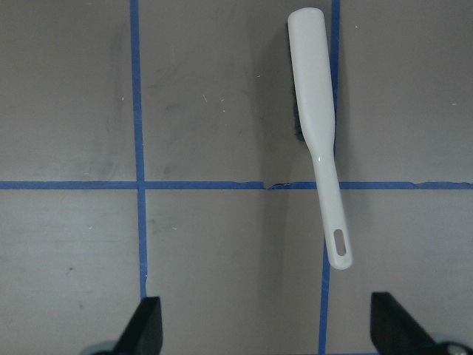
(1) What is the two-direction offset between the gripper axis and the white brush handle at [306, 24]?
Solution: Right 59 millimetres, then up 200 millimetres
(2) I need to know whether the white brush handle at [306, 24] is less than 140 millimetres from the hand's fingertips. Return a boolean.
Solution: False
